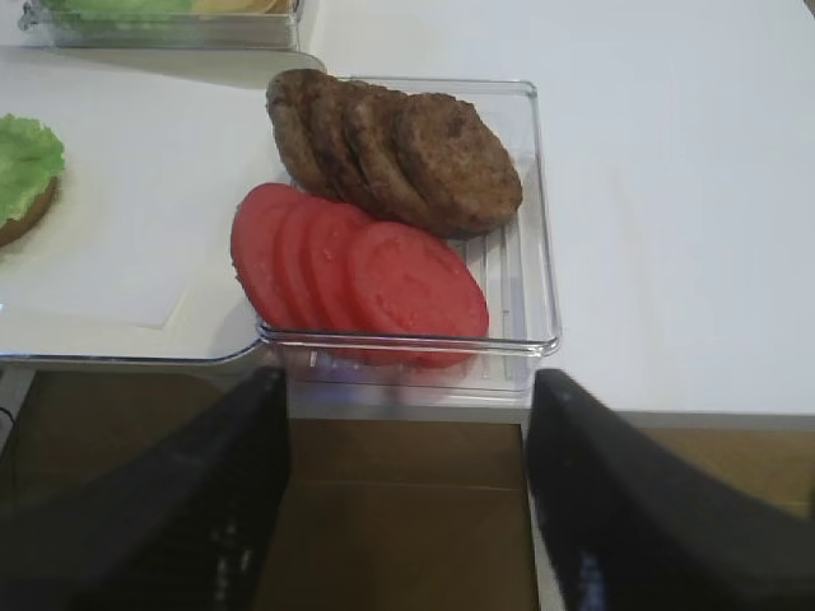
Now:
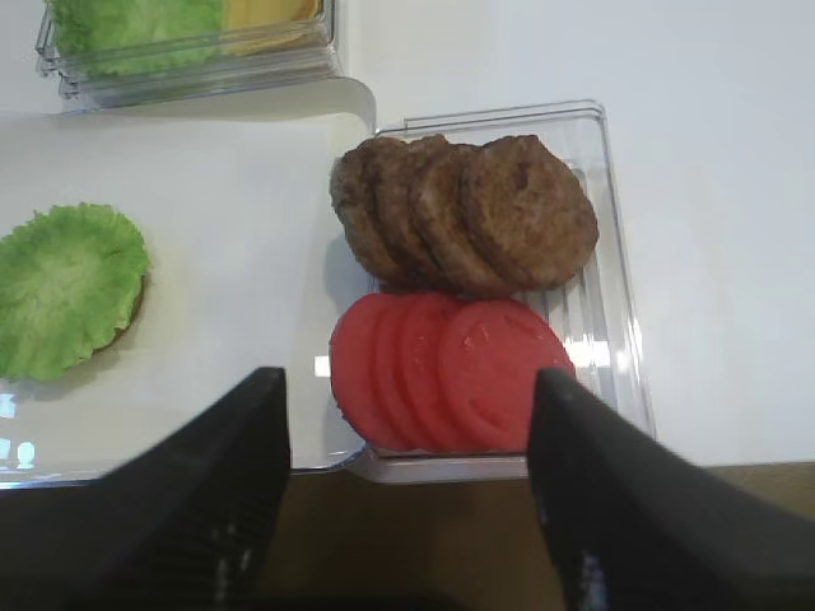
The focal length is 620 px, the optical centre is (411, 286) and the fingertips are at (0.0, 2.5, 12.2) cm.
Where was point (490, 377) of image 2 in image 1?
[401, 286]
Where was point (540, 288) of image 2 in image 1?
[461, 227]
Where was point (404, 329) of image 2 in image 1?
[317, 221]
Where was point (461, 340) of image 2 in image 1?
[376, 247]
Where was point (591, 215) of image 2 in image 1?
[517, 181]
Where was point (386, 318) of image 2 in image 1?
[299, 207]
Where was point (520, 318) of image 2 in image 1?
[438, 251]
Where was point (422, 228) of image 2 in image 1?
[352, 138]
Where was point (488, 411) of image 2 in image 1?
[393, 311]
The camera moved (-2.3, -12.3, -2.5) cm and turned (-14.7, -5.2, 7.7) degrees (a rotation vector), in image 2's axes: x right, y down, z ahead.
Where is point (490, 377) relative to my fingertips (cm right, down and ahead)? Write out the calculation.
Match in image 1: (401, 286)
Lens distortion: small
Corrected for the turn = (401, 286) rotated by (14.7, 5.2, -7.7) degrees = (447, 121)
Parallax in y = 121 - 377 = -256 px
Pixels from centre = 121 - 286 = -165 px
Depth = (focal length * move down - pixels from centre * move ahead) / parallax = (620 * (-12.3) - (-165) * (-2.5)) / (-256) = (-7626 - 412.5) / (-256) = -8038.5 / (-256) = 31.4 cm
Right of the camera = (x - centre x) * depth / focal length = (490 - 411) * 31.4 / 620 = 4.0 cm
Down from the camera = (y - centre y) * depth / focal length = (377 - 286) * 31.4 / 620 = 4.6 cm
Offset = (right, down, depth) - fingertips = (4.0, 4.6, 31.4) - (0.0, 2.5, 12.2) = (4.0, 2.1, 19.2) cm
Is that point where the fingertips would close? no
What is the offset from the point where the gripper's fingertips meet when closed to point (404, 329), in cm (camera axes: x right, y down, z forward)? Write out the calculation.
Match in image 1: (317, 221)
Lens distortion: small
Corrected for the turn = (317, 221) rotated by (14.7, 5.2, -7.7) degrees = (351, 64)
Parallax in y = 64 - 329 = -265 px
Pixels from centre = 64 - 286 = -222 px
Depth = (focal length * move down - pixels from centre * move ahead) / parallax = (620 * (-12.3) - (-222) * (-2.5)) / (-265) = (-7626 - 555) / (-265) = -8181 / (-265) = 30.9 cm
Right of the camera = (x - centre x) * depth / focal length = (404 - 411) * 30.9 / 620 = -0.3 cm
Down from the camera = (y - centre y) * depth / focal length = (329 - 286) * 30.9 / 620 = 2.1 cm
Offset = (right, down, depth) - fingertips = (-0.3, 2.1, 30.9) - (0.0, 2.5, 12.2) = (-0.3, -0.4, 18.7) cm
Is that point where the fingertips would close? no
